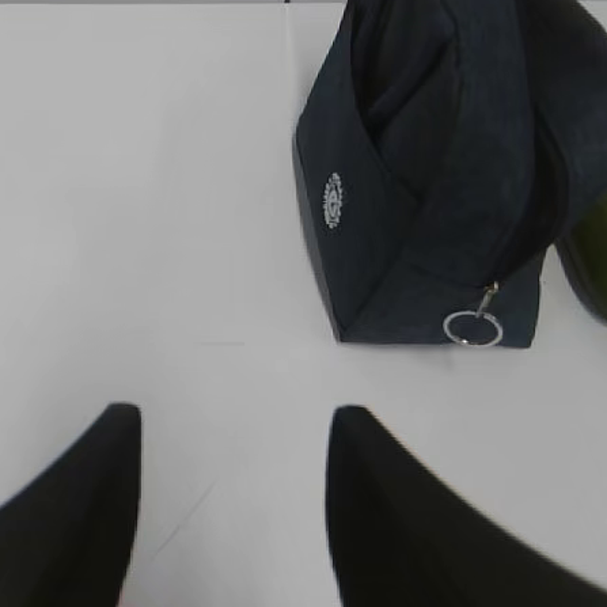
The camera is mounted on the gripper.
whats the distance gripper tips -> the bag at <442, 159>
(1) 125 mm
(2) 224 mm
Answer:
2
